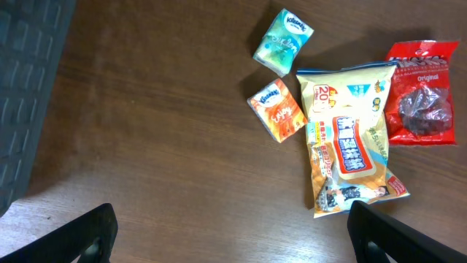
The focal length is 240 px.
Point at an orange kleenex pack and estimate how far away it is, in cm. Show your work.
Location: (273, 103)
Opposite edges: (263, 89), (294, 132)
Size in the image = √((294 − 263)² + (132 − 89)²) = 53 px
Real size ≈ 7.4 cm
Distance from the camera = focal length × real size / size in the image = 240 × 7.4 / 53 = 33.5 cm
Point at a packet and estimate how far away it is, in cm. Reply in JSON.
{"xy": [344, 94], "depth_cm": 32.7}
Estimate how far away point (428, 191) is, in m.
0.390
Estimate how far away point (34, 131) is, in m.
0.298
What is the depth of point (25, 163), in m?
0.295
